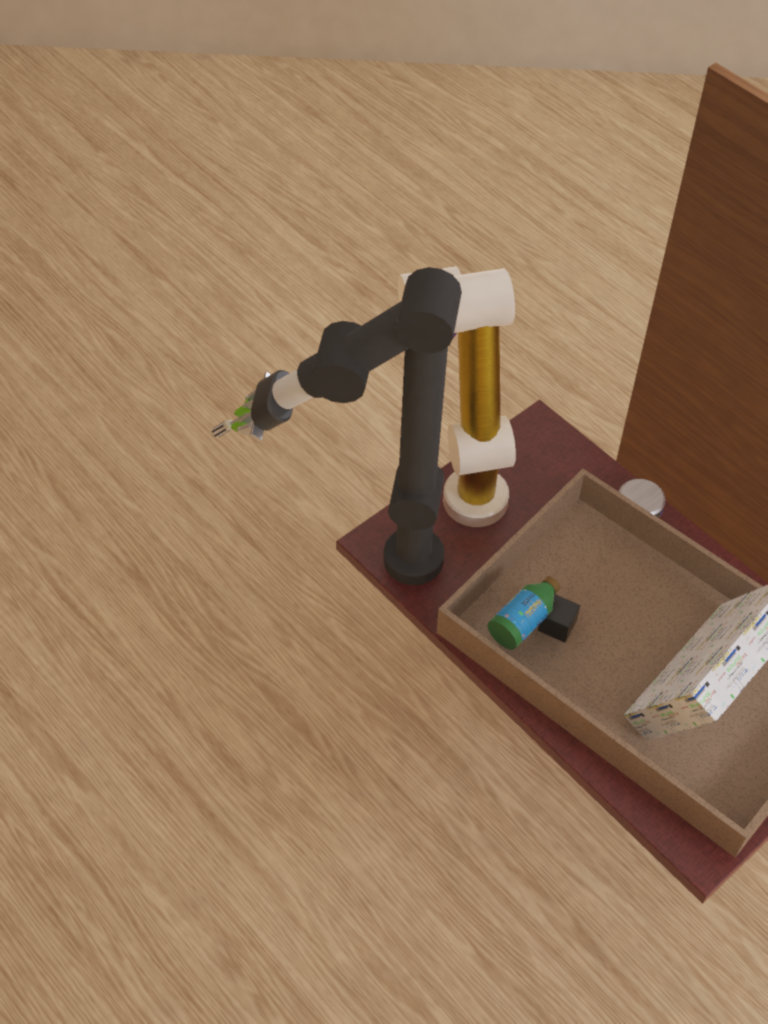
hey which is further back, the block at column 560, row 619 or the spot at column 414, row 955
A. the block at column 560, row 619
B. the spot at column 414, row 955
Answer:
B
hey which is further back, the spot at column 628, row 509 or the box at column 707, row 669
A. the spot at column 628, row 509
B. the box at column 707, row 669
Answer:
A
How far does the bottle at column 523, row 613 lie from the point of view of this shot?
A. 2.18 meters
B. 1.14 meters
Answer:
A
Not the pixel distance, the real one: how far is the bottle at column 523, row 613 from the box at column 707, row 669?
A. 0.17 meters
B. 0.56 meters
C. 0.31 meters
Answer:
C
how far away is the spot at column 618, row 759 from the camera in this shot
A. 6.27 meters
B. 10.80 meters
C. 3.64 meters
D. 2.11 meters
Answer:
D
